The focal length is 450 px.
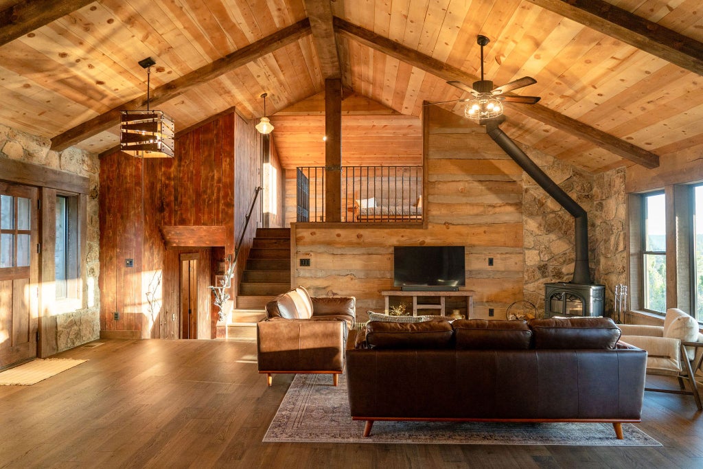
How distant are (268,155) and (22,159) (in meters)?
4.77

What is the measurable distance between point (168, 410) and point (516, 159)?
18.0 feet

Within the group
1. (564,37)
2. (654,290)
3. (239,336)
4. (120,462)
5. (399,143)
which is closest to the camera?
(120,462)

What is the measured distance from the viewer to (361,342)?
3375mm

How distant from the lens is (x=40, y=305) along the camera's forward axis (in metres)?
5.64

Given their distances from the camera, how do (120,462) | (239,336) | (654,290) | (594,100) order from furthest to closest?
(239,336)
(654,290)
(594,100)
(120,462)

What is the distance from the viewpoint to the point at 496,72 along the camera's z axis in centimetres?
517

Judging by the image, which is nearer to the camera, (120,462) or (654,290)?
(120,462)

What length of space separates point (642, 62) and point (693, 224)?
7.27 feet

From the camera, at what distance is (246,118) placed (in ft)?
26.6

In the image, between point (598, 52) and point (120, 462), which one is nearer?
point (120, 462)

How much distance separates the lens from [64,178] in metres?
5.96

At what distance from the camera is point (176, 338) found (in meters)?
8.32

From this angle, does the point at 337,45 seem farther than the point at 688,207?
Yes

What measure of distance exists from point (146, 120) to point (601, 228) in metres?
6.42

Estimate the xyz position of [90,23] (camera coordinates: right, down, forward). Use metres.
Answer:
(-2.33, -1.89, 4.03)

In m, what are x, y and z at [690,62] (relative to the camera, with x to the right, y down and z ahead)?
(2.62, -1.32, 3.47)

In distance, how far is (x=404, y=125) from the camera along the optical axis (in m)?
8.91

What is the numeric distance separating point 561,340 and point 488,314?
412 centimetres

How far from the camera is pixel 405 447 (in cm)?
308

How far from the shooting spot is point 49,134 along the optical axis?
5.54 meters

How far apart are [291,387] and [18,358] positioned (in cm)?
349

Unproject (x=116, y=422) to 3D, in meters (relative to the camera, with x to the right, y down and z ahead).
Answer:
(-1.85, 1.48, 3.54)
